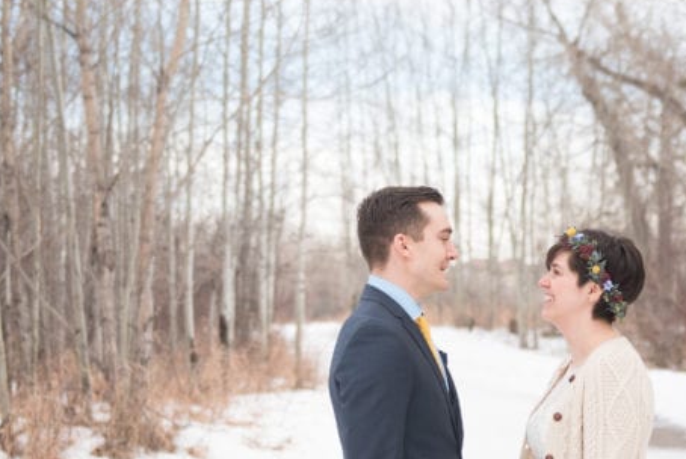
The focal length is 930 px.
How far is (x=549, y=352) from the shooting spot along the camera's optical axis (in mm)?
22279

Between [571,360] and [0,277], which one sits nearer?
[571,360]

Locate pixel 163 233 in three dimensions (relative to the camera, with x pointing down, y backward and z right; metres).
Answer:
(0.09, -22.54, -4.01)

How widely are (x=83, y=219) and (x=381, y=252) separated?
1616cm

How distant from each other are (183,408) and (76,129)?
9410mm

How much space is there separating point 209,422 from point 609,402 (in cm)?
801

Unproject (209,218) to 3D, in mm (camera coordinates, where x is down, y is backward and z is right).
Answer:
(-302, -26516, -3534)

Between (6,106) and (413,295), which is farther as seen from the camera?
(6,106)

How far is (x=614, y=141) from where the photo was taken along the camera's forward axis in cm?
2141

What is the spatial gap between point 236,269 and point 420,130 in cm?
1487

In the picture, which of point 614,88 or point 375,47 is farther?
point 375,47

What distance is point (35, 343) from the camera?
1091 centimetres

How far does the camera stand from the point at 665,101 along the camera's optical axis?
68.9 feet

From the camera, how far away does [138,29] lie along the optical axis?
46.4ft

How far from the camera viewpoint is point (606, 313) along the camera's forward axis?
8.62 ft

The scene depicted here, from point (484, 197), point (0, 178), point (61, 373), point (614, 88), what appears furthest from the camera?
point (484, 197)

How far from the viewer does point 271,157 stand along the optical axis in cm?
1743

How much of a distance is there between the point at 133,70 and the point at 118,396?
8.40 meters

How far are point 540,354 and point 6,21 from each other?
50.3ft

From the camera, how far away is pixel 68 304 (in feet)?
48.4

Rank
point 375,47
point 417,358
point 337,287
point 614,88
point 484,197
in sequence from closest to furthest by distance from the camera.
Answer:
point 417,358, point 614,88, point 375,47, point 484,197, point 337,287

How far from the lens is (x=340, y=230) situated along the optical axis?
38.3 metres

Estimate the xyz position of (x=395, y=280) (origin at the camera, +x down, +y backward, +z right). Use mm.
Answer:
(137, -2518, 145)
